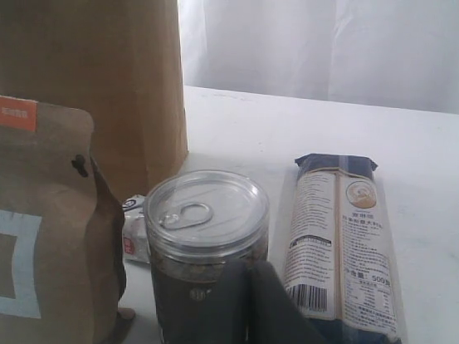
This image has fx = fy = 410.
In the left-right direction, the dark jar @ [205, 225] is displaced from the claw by 2.5 cm left.
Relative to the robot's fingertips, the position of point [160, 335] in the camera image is lower.
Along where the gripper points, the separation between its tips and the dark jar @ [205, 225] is 12.3 cm.
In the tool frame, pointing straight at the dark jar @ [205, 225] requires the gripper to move down.
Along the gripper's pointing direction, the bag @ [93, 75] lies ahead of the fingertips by 23.8 cm.
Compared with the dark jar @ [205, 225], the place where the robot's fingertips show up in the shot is lower.
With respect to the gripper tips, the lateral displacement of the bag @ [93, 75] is 12.2 cm left.
